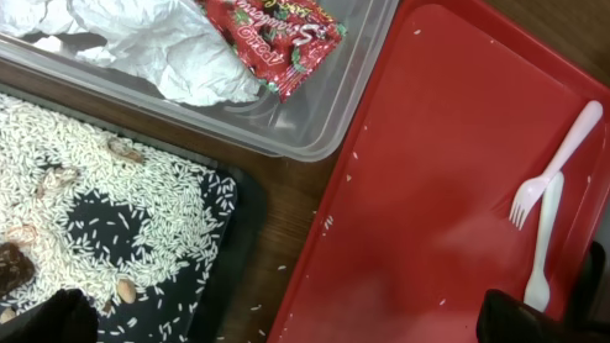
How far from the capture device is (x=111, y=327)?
0.275 metres

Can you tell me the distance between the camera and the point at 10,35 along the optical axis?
0.229m

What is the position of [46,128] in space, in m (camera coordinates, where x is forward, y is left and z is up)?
(0.247, 0.165, 0.027)

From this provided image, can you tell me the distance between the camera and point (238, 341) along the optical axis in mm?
313

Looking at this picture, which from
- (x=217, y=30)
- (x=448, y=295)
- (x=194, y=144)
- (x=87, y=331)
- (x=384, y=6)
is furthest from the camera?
(x=448, y=295)

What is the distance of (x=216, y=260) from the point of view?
298 millimetres

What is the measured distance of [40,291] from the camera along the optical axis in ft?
0.837

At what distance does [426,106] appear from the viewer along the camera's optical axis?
34.8 centimetres

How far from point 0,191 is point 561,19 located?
490 millimetres

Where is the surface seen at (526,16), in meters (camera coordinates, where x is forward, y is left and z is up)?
(0.377, -0.205, 0.144)

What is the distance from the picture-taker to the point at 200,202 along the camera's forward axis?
0.289m

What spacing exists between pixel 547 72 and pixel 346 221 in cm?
24.7

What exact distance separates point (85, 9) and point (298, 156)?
16.7 centimetres

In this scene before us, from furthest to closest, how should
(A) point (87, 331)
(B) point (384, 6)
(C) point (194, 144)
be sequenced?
(B) point (384, 6) > (C) point (194, 144) > (A) point (87, 331)

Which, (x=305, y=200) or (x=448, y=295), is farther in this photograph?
(x=448, y=295)

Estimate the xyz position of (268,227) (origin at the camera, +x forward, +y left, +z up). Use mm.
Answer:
(312, 29, -44)

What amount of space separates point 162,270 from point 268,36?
178 millimetres

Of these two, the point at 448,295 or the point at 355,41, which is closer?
the point at 355,41

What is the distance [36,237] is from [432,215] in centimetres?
31.0

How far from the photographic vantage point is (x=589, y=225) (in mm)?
422

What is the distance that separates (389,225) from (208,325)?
0.554 feet

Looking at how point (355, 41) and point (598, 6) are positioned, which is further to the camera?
point (598, 6)

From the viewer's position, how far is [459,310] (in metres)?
0.387
